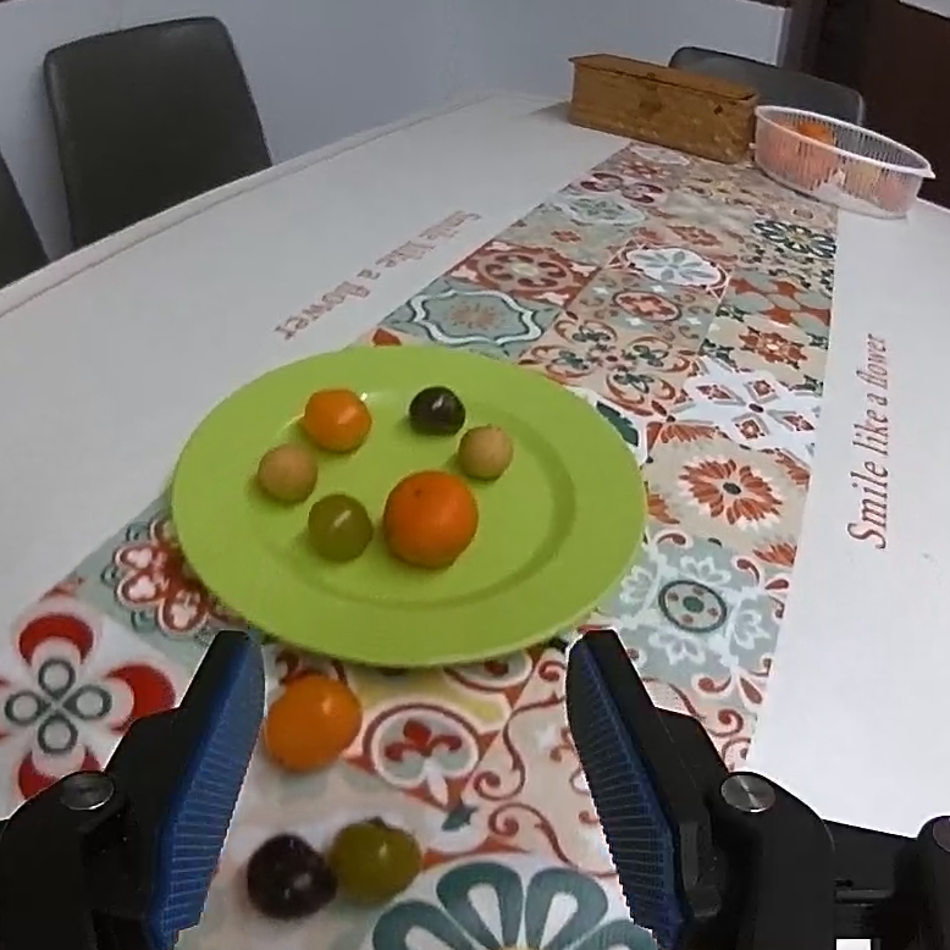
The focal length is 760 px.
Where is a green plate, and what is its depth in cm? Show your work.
Position in the image: (563, 515)
Edges: (172, 507), (644, 507)
Span in the image = 644 - 172 = 472 px
True span ≈ 21.4 cm
Depth = focal length * true span / span in the image = 760 * 21.4 / 472 = 34.5 cm
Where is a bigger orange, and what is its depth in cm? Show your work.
Position in the image: (427, 515)
Edges: (431, 470), (431, 568)
Span in the image = 568 - 470 = 98 px
True span ≈ 4.1 cm
Depth = focal length * true span / span in the image = 760 * 4.1 / 98 = 31.8 cm
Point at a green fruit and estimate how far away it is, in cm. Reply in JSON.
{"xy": [374, 856], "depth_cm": 20.3}
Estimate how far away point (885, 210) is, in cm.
81.2
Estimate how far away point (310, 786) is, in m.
0.244
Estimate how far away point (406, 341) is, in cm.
48.7
